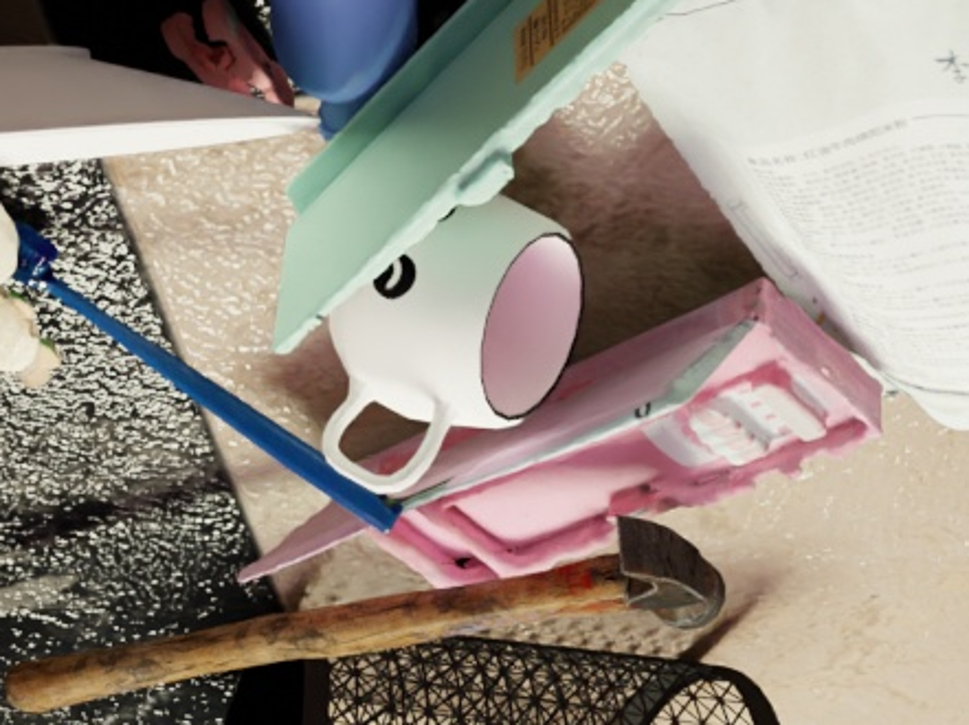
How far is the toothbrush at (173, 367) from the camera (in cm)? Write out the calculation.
Opposite edges: (18, 248), (384, 531)
Physical size parallel to the image plane ≈ 17.8 cm
Size in the image = √((384 - 18)² + (531 - 248)²) = 463 px
Focal length ≈ 2020 px
Depth = focal length · physical size / size in the image = 2020 · 17.8 / 463 = 77.7 cm
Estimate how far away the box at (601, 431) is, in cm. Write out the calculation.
Opposite edges: (240, 581), (813, 321)
Physical size parallel to the image plane ≈ 26.2 cm
Size in the image = √((813 - 240)² + (581 - 321)²) = 629 px
Depth = focal length · physical size / size in the image = 2020 · 26.2 / 629 = 84.1 cm
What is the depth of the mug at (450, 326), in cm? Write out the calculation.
Opposite edges: (320, 452), (572, 245)
Physical size parallel to the image plane ≈ 12.0 cm
Size in the image = √((572 - 320)² + (452 - 245)²) = 326 px
Depth = focal length · physical size / size in the image = 2020 · 12.0 / 326 = 74.4 cm
